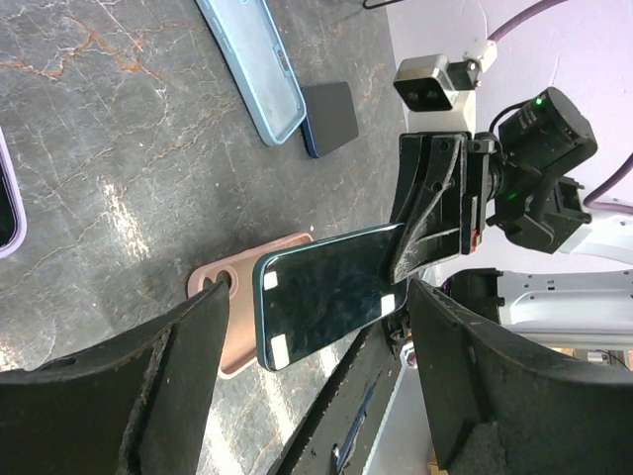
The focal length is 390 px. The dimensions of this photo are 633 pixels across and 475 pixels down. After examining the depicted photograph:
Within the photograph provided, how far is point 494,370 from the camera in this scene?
0.247 feet

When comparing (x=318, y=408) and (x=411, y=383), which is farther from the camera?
(x=411, y=383)

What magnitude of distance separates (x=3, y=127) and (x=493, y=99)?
76.4 centimetres

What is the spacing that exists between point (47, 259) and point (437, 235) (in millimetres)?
256

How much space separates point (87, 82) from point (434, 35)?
69.6cm

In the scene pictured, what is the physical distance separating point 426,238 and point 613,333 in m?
0.70

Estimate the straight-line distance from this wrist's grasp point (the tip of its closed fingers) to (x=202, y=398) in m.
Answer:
0.06

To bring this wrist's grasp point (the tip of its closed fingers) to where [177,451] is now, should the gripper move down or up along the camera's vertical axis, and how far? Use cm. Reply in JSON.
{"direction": "down", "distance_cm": 3.5}

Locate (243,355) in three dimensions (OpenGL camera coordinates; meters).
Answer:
(-0.056, -0.084, -0.278)

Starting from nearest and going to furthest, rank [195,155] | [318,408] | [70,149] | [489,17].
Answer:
[70,149]
[195,155]
[318,408]
[489,17]

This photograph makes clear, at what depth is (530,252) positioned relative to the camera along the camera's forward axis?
2.755 feet

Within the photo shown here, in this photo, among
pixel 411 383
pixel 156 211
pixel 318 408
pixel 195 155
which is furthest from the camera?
pixel 411 383

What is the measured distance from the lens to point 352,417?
43.5 centimetres

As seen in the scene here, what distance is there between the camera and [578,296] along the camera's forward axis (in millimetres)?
493

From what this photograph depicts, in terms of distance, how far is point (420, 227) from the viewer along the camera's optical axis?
29.8 cm

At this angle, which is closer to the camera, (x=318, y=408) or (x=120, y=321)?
(x=120, y=321)

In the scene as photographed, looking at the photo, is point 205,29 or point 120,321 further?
point 205,29

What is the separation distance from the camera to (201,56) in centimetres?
27.1

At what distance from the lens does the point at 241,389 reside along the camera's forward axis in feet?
0.92

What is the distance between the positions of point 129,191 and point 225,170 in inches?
3.28

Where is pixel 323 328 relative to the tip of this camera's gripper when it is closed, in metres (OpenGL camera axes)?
(0.003, -0.037, -0.095)

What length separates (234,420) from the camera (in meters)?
0.27

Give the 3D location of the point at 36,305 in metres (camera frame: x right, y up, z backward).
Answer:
(-0.125, -0.029, -0.167)

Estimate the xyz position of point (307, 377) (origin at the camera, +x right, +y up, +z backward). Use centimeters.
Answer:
(-1.4, -12.8, -35.9)

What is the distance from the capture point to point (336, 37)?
0.49 metres

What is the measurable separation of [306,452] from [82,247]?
264mm

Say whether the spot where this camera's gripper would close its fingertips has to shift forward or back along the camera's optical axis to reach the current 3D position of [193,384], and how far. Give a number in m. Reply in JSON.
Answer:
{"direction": "back", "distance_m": 0.042}
